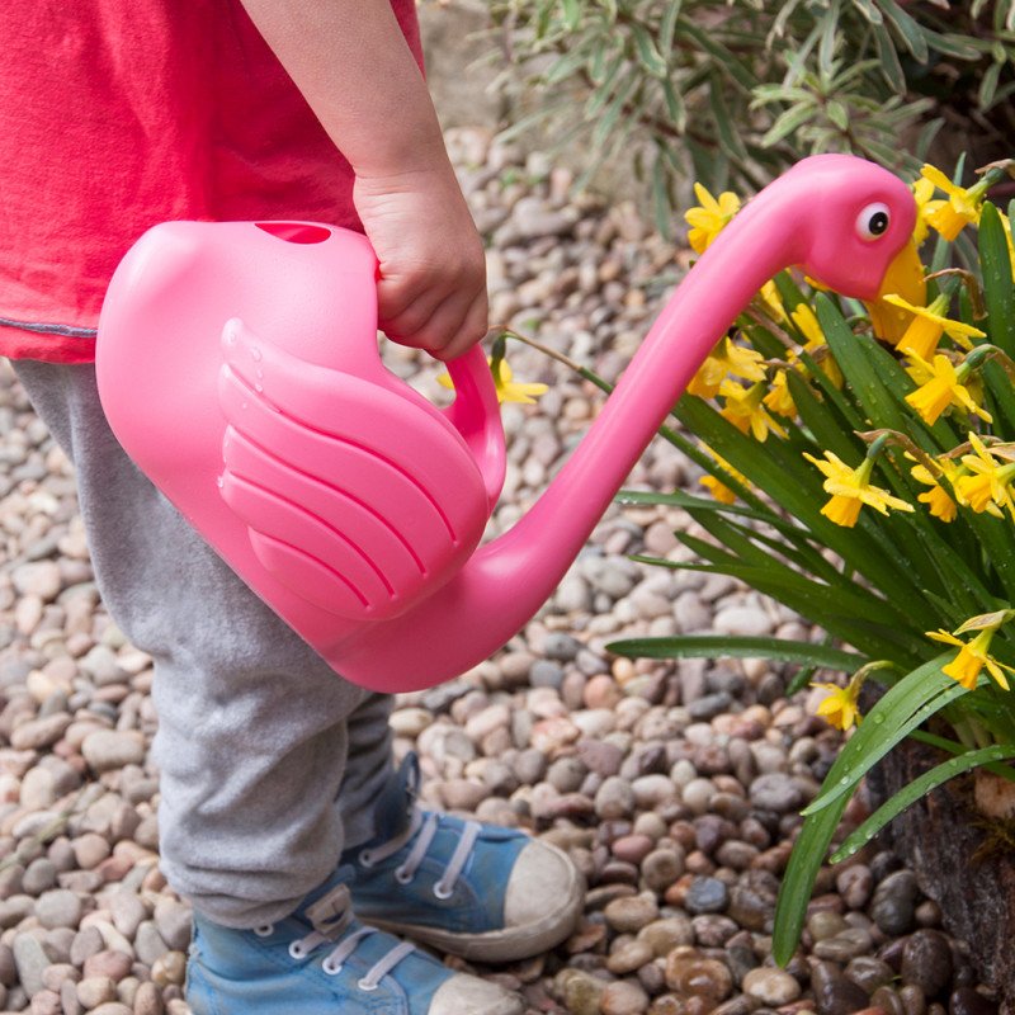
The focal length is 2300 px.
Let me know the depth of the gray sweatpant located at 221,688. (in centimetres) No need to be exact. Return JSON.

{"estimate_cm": 113}

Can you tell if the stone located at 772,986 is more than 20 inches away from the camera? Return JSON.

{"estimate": true}

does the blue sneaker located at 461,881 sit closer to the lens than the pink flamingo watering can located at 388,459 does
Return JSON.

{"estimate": false}

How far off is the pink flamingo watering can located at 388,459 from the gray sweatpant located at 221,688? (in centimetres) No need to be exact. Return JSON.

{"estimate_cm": 20}

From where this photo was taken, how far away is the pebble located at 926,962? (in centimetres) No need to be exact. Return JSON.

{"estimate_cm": 120}

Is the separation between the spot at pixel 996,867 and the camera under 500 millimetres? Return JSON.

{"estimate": false}

